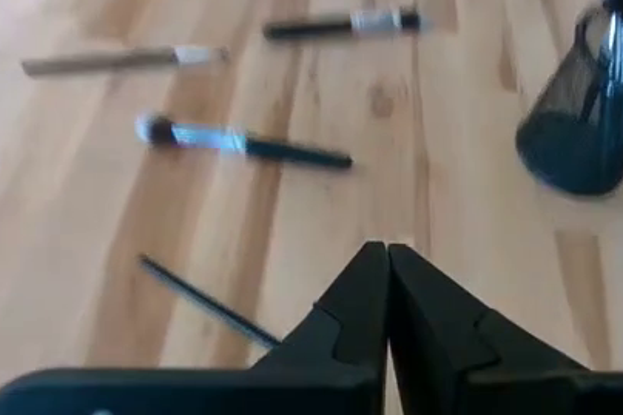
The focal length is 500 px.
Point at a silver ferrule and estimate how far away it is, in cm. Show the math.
Location: (201, 138)
Opposite edges: (172, 132), (246, 143)
Size in the image = sqrt((246 - 172)^2 + (143 - 132)^2) = 75 px
Real size ≈ 4.9 cm
Distance from the camera = focal length * real size / size in the image = 500 * 4.9 / 75 = 32.7 cm
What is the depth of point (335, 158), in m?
0.333
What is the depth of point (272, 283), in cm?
28.2
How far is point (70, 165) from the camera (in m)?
0.308
